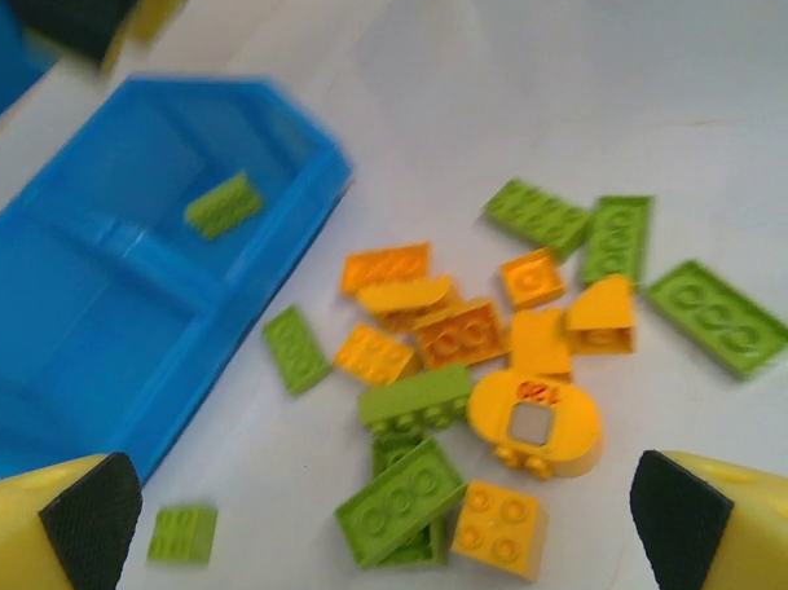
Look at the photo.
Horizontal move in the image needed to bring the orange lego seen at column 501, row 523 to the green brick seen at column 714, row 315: right.
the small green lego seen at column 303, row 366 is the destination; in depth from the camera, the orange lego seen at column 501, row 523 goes farther
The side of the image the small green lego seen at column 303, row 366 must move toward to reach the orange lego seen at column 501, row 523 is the right.
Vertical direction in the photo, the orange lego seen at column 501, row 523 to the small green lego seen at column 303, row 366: up.
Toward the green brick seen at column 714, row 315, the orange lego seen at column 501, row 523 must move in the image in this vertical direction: up.
